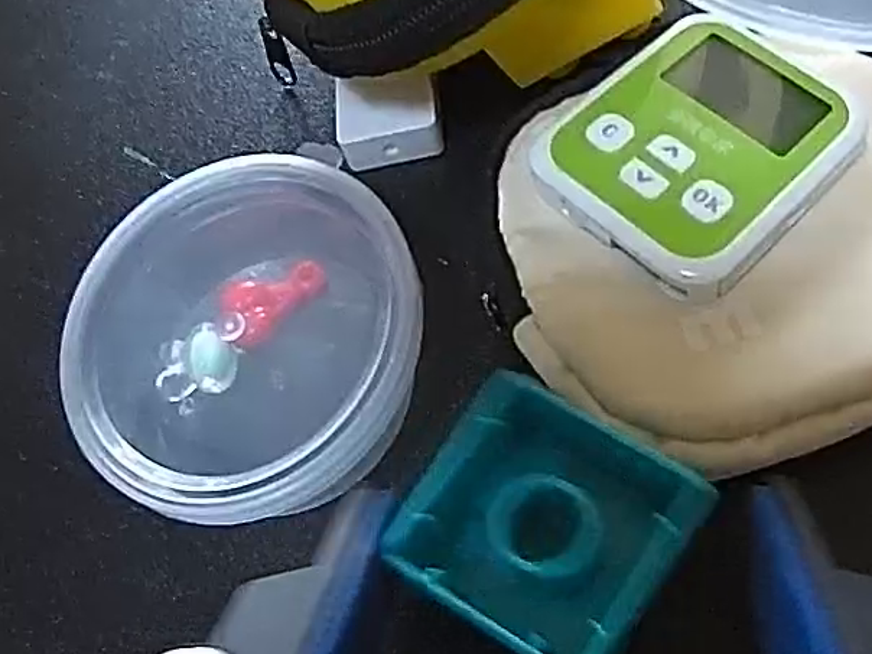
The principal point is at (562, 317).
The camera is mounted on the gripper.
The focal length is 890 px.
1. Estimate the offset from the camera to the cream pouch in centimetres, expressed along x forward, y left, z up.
(12.3, -3.1, -0.8)
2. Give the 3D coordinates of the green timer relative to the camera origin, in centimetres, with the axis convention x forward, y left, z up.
(13.4, -2.1, 2.0)
